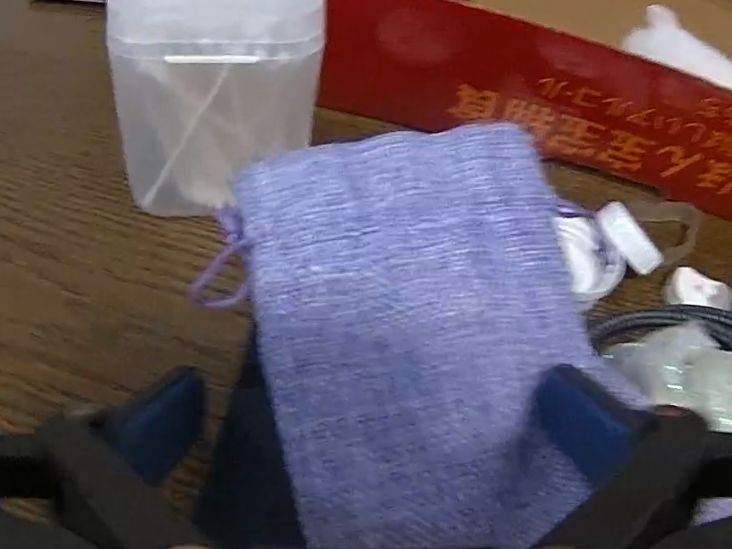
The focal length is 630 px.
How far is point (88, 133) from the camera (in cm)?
24.1
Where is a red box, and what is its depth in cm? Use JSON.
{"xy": [622, 117], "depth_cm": 23.5}
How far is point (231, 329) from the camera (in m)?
0.19
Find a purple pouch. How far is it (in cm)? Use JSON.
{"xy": [409, 321], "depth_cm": 14.5}
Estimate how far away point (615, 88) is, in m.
0.22
